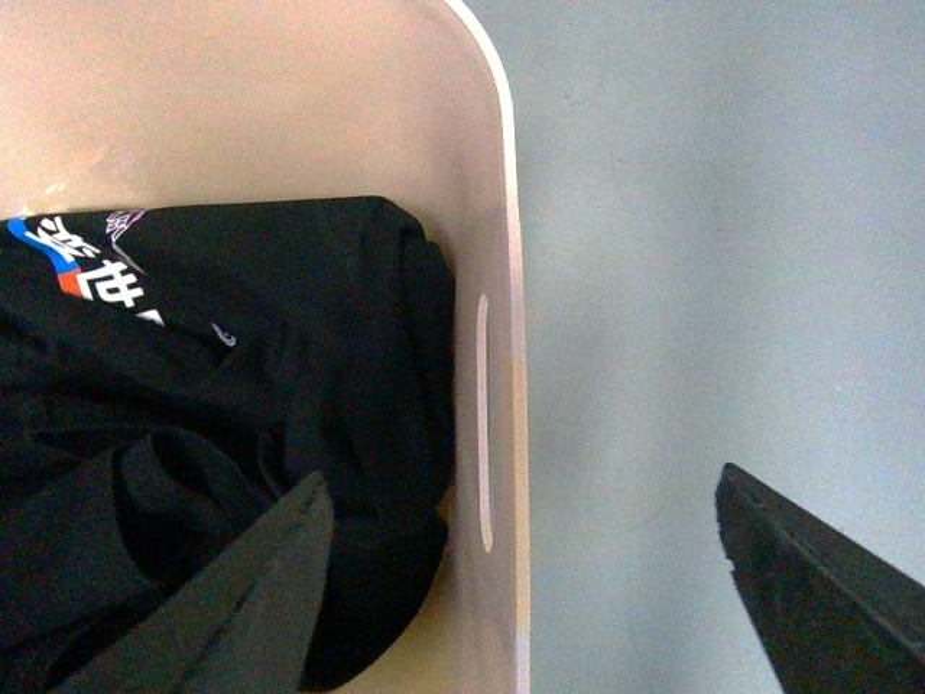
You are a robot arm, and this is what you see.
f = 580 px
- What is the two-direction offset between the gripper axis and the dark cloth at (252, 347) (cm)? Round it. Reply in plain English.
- The gripper should go 12 centimetres left and 8 centimetres down.
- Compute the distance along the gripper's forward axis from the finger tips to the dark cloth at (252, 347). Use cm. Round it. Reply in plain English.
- Close to 19 centimetres.
